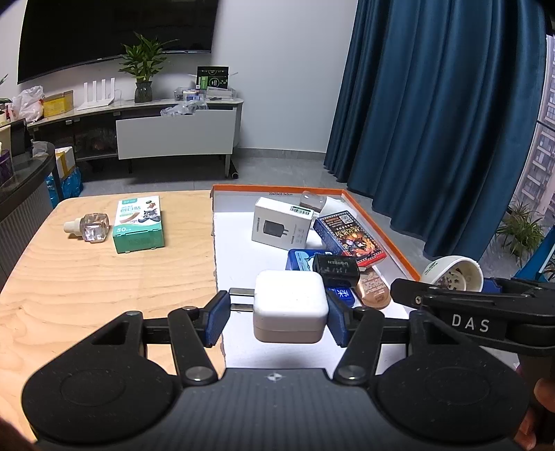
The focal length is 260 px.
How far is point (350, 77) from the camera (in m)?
1.370
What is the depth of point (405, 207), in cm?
115.3
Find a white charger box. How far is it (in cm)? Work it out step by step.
Pixel: (283, 222)
Opposite edges: (253, 218), (308, 232)
Size in pixels = sqrt((308 - 253)^2 + (232 - 218)^2) = 57 px
True size ≈ 7.3 cm
Depth = focal length * true size / size in pixels = 260 * 7.3 / 57 = 33.3 cm
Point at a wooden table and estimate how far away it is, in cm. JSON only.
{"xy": [87, 278], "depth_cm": 25.3}
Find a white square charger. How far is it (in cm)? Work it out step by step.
Pixel: (290, 305)
Opposite edges: (253, 306), (328, 307)
Size in pixels = sqrt((328 - 253)^2 + (307 - 306)^2) = 75 px
True size ≈ 3.8 cm
Depth = focal length * true size / size in pixels = 260 * 3.8 / 75 = 13.2 cm
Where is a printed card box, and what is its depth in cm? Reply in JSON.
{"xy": [349, 236], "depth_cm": 31.4}
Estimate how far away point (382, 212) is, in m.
1.348
